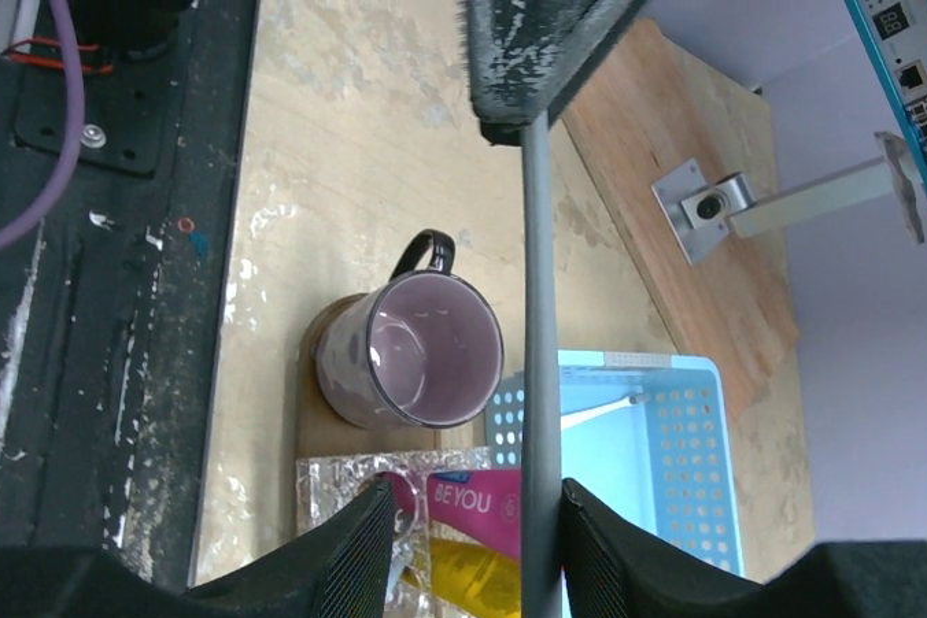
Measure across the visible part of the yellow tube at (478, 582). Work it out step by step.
Actual size ≈ 3.1 cm
Edges: (463, 609), (496, 552)
Apparent size = √((496 − 463)² + (609 − 552)²) = 66 px
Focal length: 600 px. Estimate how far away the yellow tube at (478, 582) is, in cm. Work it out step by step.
Distance from the camera = focal length × actual size ÷ apparent size = 600 × 3.1 ÷ 66 = 28.2 cm
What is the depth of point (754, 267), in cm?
72.9
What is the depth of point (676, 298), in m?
0.628
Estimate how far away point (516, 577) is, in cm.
27.8
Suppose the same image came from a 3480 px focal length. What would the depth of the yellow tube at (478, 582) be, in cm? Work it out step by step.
Distance from the camera = focal length × actual size ÷ apparent size = 3480 × 3.1 ÷ 66 = 163.5 cm
